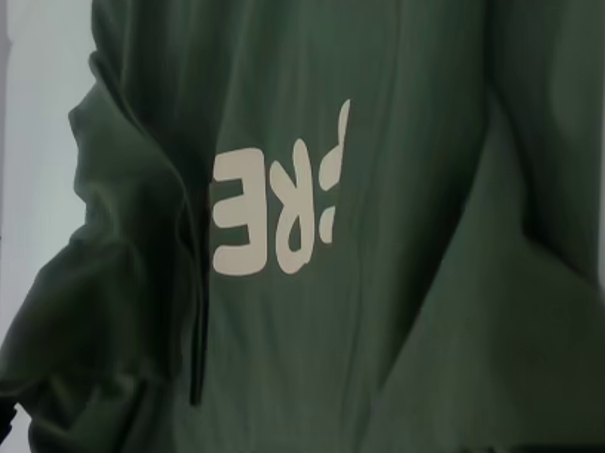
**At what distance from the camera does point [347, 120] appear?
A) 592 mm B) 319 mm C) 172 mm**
B)

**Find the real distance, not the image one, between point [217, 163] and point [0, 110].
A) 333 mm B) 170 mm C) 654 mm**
C)

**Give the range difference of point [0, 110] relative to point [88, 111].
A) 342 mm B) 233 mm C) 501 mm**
C)

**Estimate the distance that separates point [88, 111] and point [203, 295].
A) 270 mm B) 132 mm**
B)

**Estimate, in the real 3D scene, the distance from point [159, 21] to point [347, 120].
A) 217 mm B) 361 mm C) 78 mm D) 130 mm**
A)

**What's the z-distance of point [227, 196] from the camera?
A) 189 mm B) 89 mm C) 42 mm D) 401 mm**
D)

